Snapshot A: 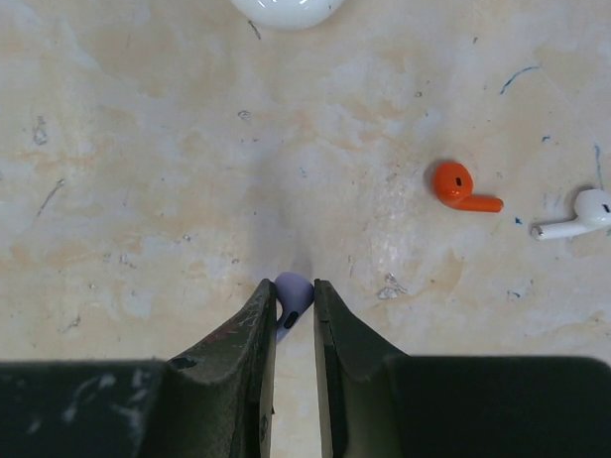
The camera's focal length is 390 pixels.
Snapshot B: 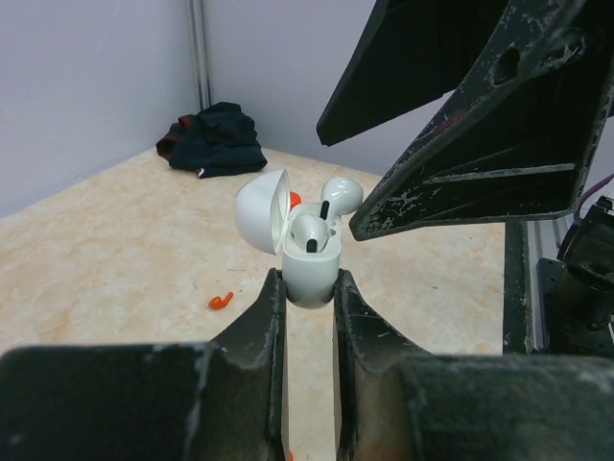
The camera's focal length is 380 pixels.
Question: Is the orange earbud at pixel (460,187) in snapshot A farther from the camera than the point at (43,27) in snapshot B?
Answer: nope

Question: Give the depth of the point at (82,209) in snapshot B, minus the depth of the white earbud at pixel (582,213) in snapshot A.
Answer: 42.7 centimetres

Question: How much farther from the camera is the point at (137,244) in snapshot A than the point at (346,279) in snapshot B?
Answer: 2.6 centimetres

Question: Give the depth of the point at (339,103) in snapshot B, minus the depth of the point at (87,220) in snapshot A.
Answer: 2.5 centimetres

